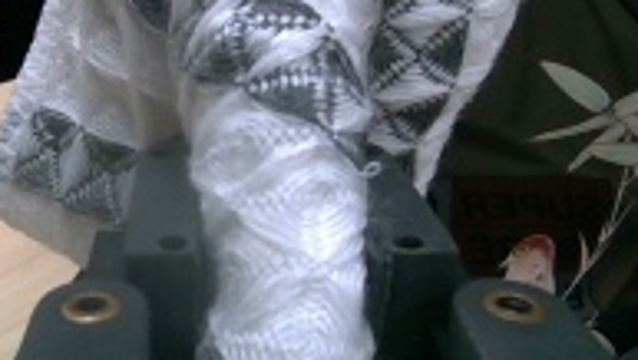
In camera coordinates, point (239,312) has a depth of 3.1 inches.
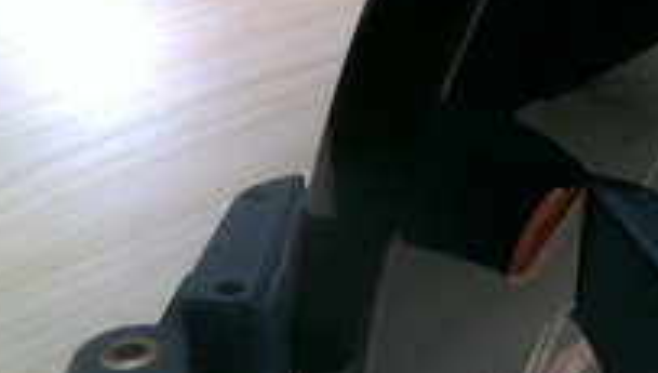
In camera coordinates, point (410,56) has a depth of 2.8 inches.
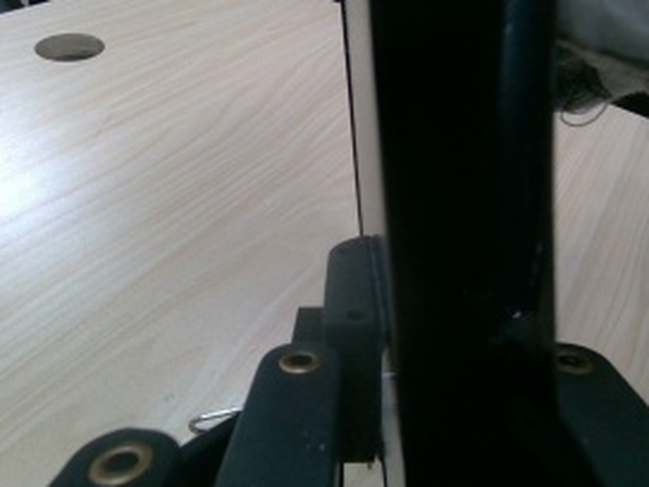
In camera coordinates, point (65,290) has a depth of 9.9 inches.
